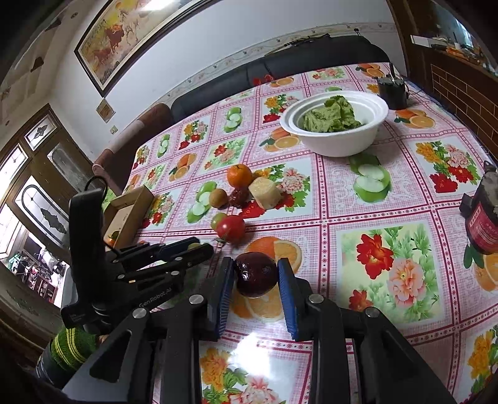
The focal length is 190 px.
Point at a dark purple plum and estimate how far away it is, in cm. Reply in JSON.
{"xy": [255, 274], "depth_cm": 11.1}
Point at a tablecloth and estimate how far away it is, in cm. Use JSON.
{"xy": [389, 193], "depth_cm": 17.0}
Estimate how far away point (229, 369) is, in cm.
12.8
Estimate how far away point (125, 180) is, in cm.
125.6
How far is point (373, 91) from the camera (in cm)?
29.3
